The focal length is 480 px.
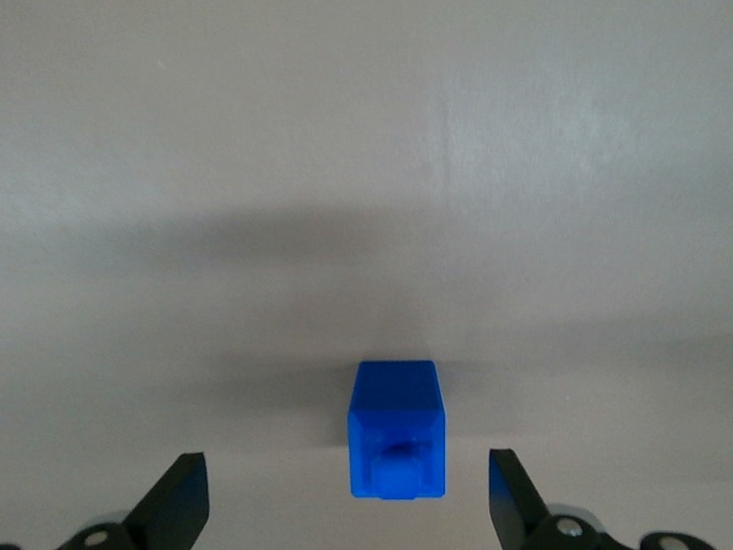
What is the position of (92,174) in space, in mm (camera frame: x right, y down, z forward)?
(-157, -57, 278)

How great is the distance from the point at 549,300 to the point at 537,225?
4.5 cm

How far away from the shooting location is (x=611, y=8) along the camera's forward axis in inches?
9.65

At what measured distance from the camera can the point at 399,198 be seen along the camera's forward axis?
0.27 m

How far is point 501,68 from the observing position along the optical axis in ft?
0.83

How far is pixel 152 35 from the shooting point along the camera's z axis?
262mm

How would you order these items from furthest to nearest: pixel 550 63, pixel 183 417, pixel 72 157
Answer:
pixel 183 417
pixel 72 157
pixel 550 63

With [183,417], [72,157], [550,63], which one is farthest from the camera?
[183,417]

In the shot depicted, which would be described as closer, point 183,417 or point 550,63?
point 550,63

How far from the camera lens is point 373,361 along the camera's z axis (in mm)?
288

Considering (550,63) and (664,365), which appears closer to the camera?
(550,63)

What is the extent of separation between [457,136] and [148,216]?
7.18 inches

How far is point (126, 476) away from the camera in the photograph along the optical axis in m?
0.31

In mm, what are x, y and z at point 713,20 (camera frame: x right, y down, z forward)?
(181, -133, 243)

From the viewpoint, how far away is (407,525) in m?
0.31

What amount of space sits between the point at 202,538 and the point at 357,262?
0.22m

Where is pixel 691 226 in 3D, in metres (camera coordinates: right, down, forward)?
(0.184, -0.027, 0.262)

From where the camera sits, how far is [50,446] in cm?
31.2

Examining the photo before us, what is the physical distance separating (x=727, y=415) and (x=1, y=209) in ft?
1.49

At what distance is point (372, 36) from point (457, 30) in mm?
45

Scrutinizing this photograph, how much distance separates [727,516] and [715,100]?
257 millimetres

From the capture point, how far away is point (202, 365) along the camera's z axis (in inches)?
11.62

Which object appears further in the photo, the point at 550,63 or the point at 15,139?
the point at 15,139
